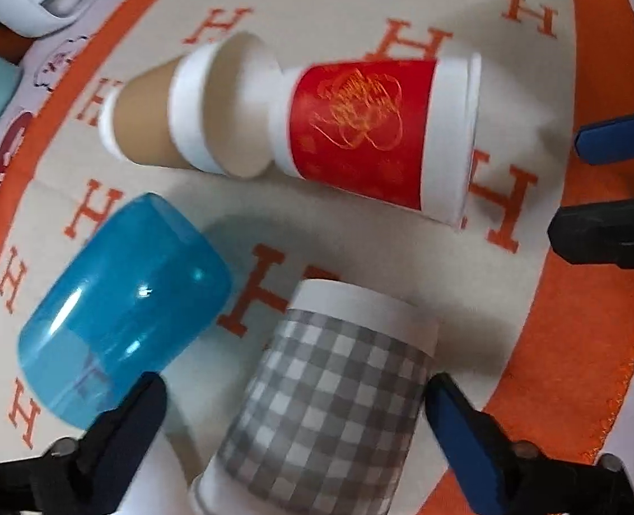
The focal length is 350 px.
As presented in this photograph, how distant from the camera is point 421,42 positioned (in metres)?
0.18

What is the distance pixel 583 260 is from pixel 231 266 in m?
0.15

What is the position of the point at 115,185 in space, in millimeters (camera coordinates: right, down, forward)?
(-131, -50, 197)

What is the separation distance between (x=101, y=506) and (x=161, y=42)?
0.31m

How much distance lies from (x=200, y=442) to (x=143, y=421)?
0.235 ft

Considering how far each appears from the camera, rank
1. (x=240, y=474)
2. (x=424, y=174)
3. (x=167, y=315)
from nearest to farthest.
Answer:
(x=240, y=474)
(x=424, y=174)
(x=167, y=315)

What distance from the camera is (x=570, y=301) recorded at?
128 mm

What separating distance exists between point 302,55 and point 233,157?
0.327ft

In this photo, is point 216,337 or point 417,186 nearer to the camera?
point 417,186

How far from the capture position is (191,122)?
12.0cm

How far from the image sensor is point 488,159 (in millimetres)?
152

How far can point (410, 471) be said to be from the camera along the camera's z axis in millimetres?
126

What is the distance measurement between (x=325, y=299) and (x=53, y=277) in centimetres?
21.0

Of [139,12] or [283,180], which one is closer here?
[283,180]

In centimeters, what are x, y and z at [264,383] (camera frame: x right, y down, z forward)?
(-1.5, 3.7, 9.7)

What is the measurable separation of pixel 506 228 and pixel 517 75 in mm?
102

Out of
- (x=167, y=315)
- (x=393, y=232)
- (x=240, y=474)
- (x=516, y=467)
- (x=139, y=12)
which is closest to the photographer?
(x=516, y=467)

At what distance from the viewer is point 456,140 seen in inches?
3.62

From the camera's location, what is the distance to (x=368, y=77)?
4.21 inches

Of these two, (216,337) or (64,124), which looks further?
(64,124)

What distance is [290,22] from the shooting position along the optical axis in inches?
7.91

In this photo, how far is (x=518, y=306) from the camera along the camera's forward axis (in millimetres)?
134

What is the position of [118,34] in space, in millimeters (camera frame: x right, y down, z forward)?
(-195, -235, 255)
